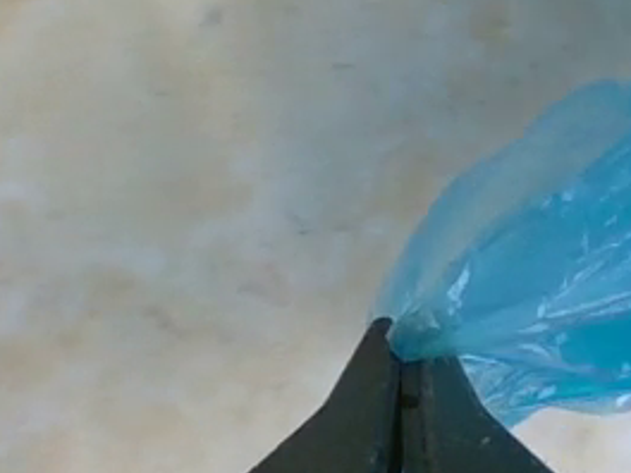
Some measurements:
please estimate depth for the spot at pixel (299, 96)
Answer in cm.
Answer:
25.2
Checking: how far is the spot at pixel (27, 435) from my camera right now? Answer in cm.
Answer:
23.7
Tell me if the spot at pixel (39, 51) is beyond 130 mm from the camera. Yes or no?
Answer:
Yes.
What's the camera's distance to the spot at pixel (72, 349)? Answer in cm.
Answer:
23.9
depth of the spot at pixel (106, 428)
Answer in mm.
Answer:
242
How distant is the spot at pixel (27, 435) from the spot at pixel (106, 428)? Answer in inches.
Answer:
0.7
